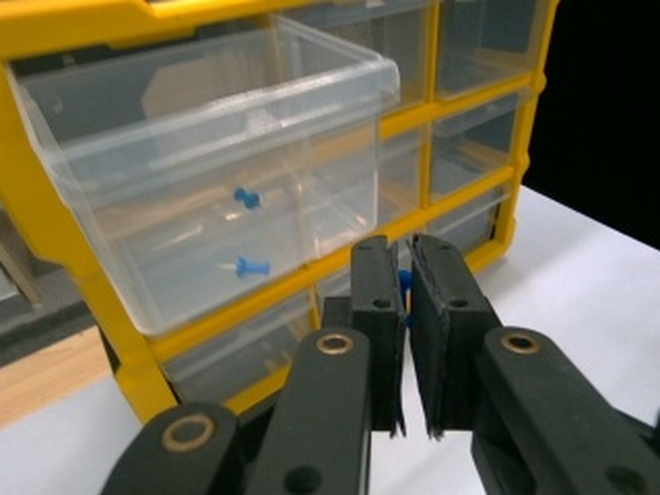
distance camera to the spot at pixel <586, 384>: 6.0 cm
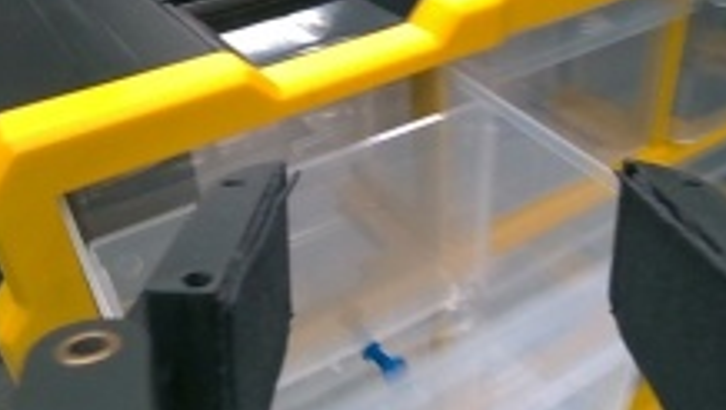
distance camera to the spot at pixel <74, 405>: 6.1 cm
